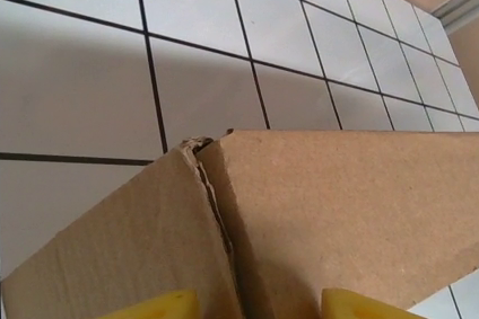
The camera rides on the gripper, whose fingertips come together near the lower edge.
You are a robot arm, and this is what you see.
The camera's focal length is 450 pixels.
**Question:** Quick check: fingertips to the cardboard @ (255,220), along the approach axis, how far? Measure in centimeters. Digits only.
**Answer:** 0.8

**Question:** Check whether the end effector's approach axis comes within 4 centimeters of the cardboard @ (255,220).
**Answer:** Yes

